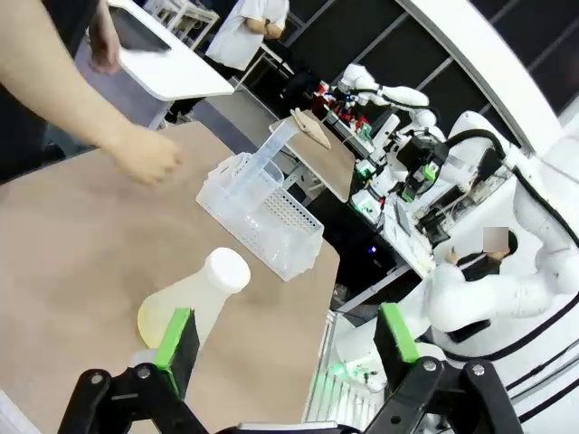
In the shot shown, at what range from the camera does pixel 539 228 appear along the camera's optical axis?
1.985 feet

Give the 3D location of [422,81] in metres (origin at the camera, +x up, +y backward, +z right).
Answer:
(2.041, -4.188, 1.954)

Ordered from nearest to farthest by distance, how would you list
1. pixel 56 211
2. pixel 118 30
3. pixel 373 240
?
pixel 56 211 → pixel 118 30 → pixel 373 240

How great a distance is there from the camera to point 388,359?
0.121 metres

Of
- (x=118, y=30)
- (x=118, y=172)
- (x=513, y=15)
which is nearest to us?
(x=118, y=172)

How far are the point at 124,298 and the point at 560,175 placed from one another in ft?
14.885

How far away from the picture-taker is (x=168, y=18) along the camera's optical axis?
3.136m

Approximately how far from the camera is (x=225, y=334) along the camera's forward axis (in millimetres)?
496

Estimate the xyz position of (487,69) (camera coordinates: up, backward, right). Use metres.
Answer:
(2.100, -3.561, 2.725)

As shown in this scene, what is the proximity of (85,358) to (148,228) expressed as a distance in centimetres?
26.4

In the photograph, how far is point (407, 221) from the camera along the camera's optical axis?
7.992ft

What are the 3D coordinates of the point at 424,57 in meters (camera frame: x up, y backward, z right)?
(2.382, -4.035, 1.968)

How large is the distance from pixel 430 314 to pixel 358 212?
1.225m

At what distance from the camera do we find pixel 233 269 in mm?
352

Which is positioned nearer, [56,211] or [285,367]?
[56,211]

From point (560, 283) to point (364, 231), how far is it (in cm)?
139.3

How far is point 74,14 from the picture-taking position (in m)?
0.296

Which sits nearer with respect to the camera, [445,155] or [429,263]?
[445,155]

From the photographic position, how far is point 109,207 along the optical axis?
0.489 meters

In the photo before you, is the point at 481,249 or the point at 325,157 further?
the point at 481,249

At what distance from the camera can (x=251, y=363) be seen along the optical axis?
491 mm

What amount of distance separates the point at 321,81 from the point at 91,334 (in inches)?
172.61

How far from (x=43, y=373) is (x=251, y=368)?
31.6 cm
